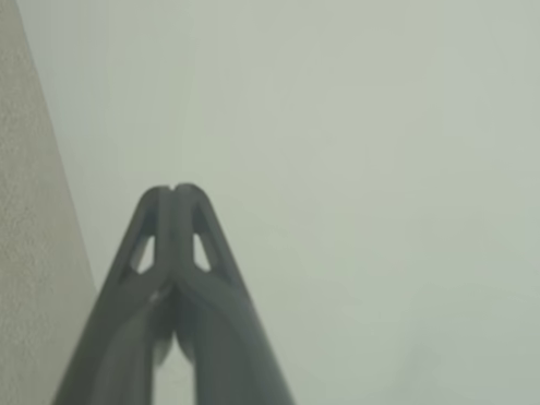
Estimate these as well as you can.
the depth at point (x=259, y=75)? 59.6 cm
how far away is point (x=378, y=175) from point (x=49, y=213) 42.3 cm
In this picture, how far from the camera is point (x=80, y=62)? 59.0 cm
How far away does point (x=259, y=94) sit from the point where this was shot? 60.7 cm
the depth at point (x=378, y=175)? 67.9 cm
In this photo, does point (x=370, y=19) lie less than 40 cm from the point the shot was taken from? nope
